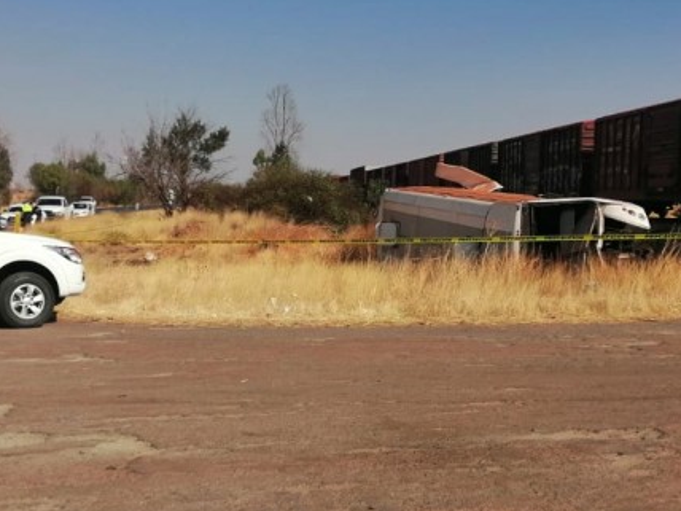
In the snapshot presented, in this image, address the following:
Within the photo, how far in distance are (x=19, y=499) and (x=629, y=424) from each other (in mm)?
4030

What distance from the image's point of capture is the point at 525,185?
36957mm

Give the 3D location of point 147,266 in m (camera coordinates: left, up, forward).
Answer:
(3.72, -0.21, 18.99)

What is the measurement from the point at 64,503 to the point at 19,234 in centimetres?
772

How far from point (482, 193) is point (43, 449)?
16897 mm

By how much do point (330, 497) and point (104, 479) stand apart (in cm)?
126

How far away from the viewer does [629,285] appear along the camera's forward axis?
14397 millimetres

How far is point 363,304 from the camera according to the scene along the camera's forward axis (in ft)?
45.3

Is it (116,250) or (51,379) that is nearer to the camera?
(51,379)

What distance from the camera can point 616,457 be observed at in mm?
6006

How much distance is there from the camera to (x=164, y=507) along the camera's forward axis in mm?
4950

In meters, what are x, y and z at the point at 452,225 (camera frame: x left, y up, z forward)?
(-2.10, 0.57, 19.25)

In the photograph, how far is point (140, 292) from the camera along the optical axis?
1481 cm

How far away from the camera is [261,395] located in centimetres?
777

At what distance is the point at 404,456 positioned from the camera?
6006 millimetres

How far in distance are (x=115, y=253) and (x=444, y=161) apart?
20213 millimetres

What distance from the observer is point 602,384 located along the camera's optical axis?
8.39 m

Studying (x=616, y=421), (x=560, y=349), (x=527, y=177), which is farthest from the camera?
(x=527, y=177)

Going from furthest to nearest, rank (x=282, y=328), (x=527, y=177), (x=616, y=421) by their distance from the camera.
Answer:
(x=527, y=177) → (x=282, y=328) → (x=616, y=421)

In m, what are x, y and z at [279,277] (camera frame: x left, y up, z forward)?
(0.94, -0.34, 15.31)

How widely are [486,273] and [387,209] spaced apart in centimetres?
834

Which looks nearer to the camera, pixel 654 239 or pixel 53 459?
pixel 53 459

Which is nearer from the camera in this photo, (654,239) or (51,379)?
(51,379)
